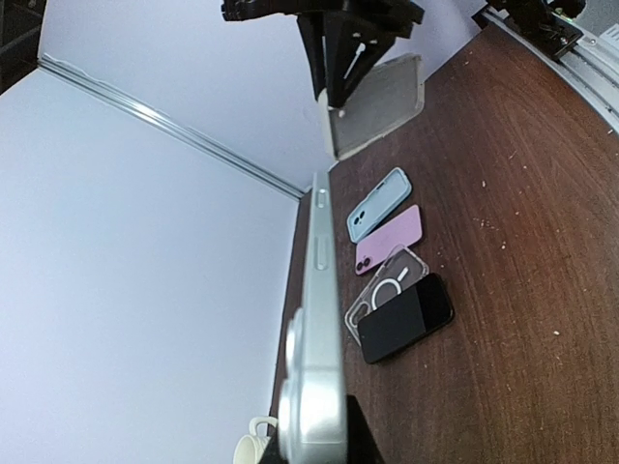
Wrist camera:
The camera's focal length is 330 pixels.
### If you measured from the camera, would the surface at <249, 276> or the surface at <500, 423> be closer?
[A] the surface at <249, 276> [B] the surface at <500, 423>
B

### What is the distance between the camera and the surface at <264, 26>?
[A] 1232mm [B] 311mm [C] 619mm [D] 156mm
C

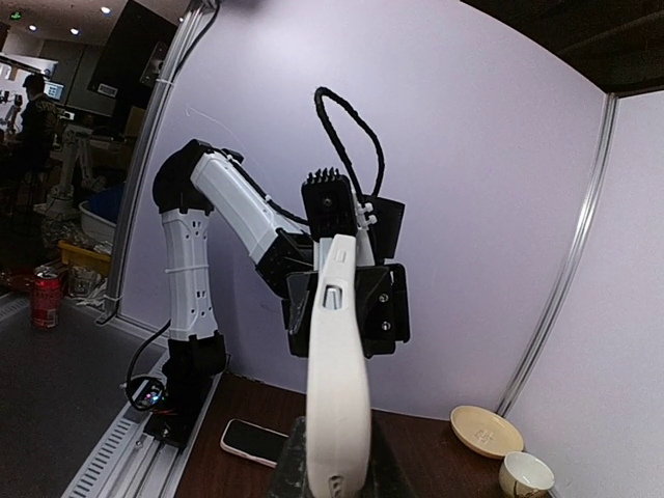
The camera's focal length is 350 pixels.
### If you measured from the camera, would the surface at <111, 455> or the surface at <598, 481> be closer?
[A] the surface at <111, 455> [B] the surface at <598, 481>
A

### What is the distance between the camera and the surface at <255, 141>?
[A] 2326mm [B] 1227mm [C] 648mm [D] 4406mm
C

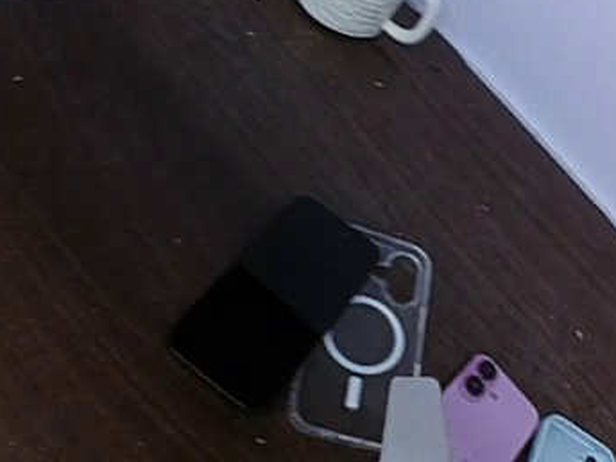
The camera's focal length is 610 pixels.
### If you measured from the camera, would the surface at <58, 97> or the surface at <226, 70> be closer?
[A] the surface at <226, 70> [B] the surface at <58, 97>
B

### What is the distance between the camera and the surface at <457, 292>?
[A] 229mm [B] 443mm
B

